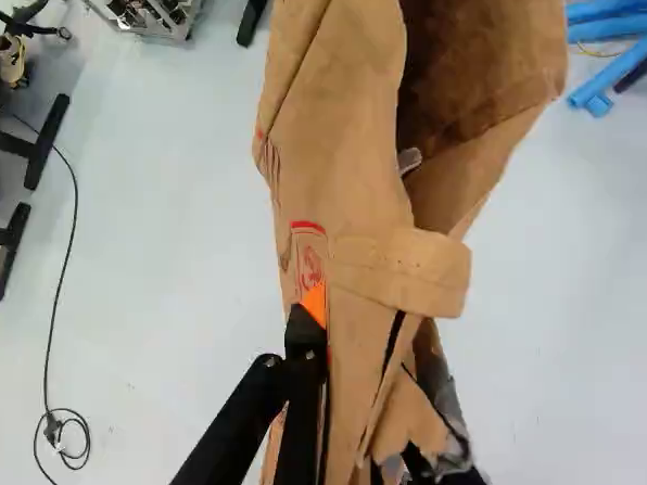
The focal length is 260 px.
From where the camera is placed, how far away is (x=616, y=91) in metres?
0.875

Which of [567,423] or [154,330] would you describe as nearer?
[567,423]

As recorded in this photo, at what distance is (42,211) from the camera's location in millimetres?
1457

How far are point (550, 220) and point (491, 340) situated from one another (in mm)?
461

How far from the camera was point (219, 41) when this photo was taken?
130.8 centimetres

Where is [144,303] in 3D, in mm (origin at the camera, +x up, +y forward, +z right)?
(-287, 1208, -838)

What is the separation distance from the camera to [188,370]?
1110 millimetres

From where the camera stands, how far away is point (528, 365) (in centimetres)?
82.9

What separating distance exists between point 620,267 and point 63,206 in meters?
2.495

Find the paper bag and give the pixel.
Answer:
[365,178]

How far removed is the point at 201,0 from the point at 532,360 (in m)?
2.084

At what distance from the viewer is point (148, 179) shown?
1.301 metres

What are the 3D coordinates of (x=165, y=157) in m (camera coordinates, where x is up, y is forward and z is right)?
(0.412, 1.292, -0.773)

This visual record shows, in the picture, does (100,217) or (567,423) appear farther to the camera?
(100,217)

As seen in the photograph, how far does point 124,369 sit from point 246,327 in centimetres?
66.8

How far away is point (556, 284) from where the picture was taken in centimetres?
84.5

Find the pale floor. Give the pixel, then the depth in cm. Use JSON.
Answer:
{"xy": [176, 275], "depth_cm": 118.8}

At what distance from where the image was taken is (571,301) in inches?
32.59

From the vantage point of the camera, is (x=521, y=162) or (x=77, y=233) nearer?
(x=521, y=162)
